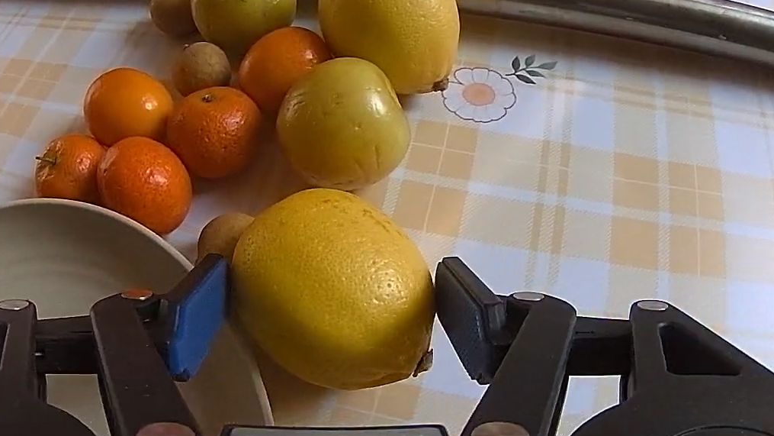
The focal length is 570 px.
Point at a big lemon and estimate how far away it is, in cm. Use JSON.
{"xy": [334, 289], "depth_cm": 11.8}
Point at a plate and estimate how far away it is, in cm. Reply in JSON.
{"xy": [40, 276], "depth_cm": 19.2}
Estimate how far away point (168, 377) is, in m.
0.070
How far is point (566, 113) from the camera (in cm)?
22.2
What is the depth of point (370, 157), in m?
0.190
